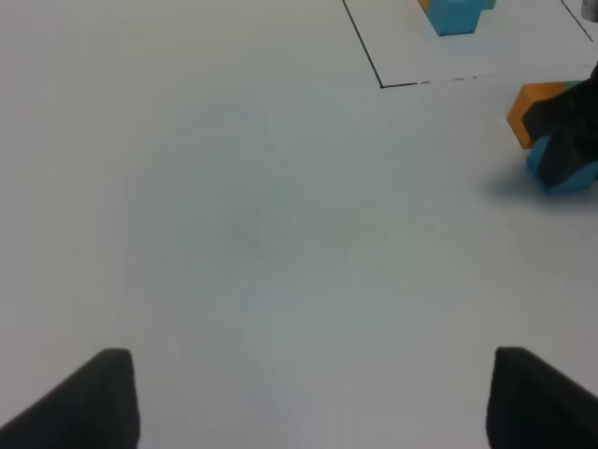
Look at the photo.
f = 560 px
1. Is pixel (210, 21) further away from the camera than pixel (268, 241)?
Yes
2. Which lies at the greater depth: pixel (392, 45) or the tabletop at pixel (234, 235)? Use a full sentence.
Depth comparison of pixel (392, 45) and the tabletop at pixel (234, 235): the farther is pixel (392, 45).
3. Which lies at a shorter distance from the camera: pixel (336, 193) or pixel (21, 309)? Use a full sentence.
When pixel (336, 193) and pixel (21, 309) are compared by distance to the camera, the closer is pixel (21, 309).
4. What's the z-distance of pixel (23, 275) from the camera? Use inches. Use a full sentence.
The scene depth at pixel (23, 275) is 15.4 inches.
5. what's the real distance pixel (21, 309) to pixel (268, 241)
Use inches. Use a full sentence.
distance from pixel (21, 309) to pixel (268, 241) is roughly 6.7 inches
